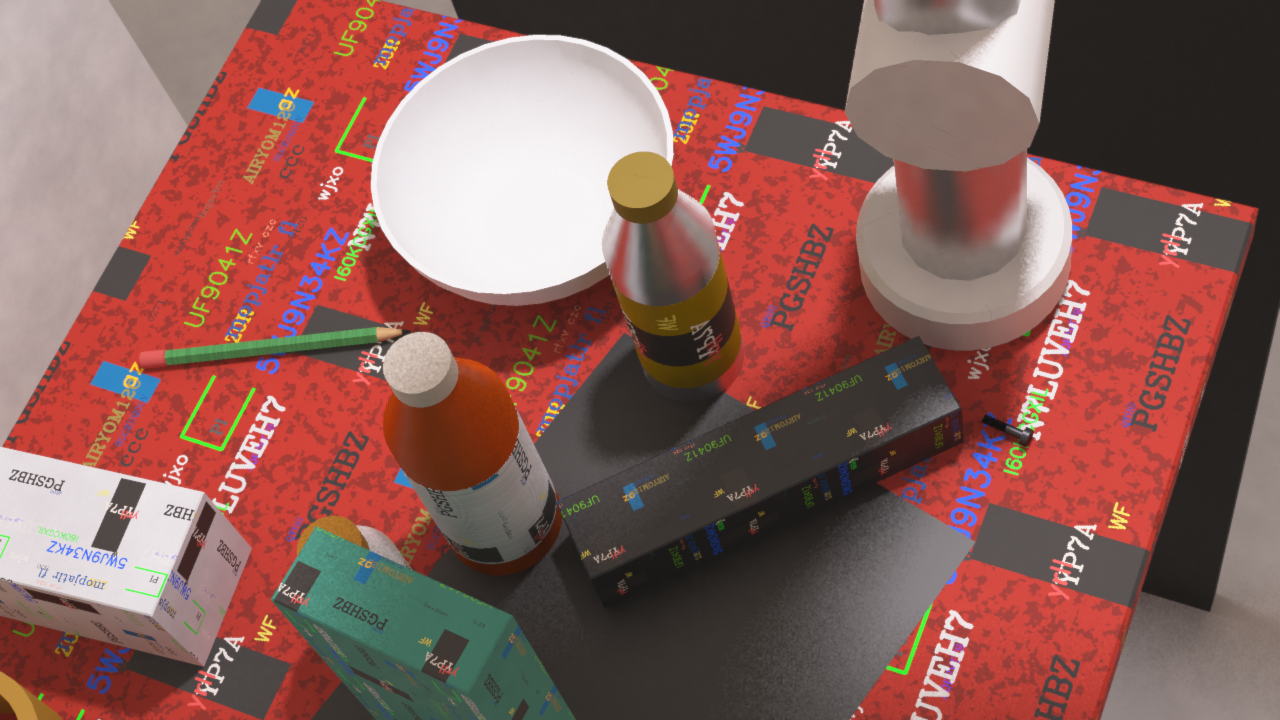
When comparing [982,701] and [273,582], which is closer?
[982,701]

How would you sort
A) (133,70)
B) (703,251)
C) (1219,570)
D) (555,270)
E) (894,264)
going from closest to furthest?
1. (703,251)
2. (894,264)
3. (555,270)
4. (133,70)
5. (1219,570)

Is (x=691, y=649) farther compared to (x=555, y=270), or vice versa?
(x=555, y=270)

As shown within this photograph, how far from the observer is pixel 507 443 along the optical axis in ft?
2.964

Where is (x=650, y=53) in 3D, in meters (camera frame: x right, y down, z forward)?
(0.007, -0.215, 1.411)

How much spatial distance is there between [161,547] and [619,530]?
217 millimetres

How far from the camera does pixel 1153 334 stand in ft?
3.274

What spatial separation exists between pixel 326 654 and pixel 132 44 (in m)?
0.662

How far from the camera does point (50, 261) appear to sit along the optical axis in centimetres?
136.4

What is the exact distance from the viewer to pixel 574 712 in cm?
95.4

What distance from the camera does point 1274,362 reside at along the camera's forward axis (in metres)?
1.991

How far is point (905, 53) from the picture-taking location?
32.31 inches

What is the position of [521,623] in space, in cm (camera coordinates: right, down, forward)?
(-5.8, 12.8, 98.0)

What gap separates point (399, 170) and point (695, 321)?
0.210m

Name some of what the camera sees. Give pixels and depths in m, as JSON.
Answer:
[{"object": "bowl", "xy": [514, 166], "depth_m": 1.104}, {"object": "bottle", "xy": [468, 456], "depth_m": 0.889}]

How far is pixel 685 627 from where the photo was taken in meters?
0.965

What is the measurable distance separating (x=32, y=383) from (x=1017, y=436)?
724 millimetres

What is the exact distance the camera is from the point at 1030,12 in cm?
83.9
